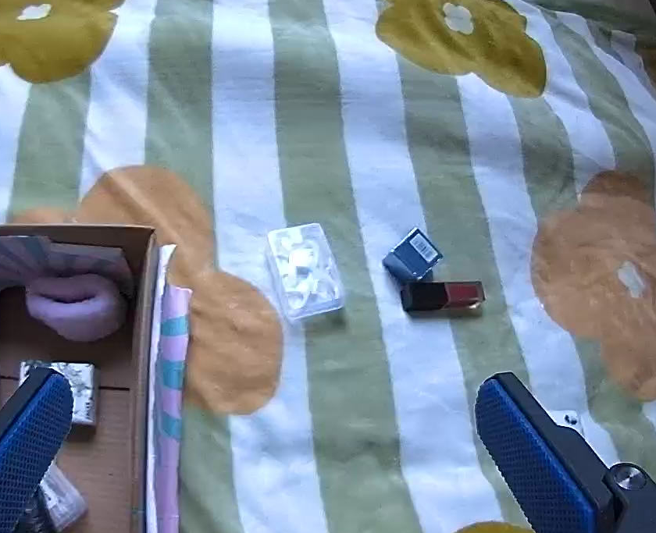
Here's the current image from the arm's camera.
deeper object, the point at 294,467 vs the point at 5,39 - The point at 5,39.
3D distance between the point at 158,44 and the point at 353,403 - 42.1 centimetres.
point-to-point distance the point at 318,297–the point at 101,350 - 19.1 centimetres.
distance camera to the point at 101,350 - 35.9 centimetres.
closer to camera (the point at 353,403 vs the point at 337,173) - The point at 353,403.
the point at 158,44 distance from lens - 46.7 centimetres.
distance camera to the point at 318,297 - 42.3 centimetres.
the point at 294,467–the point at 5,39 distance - 56.4 centimetres.
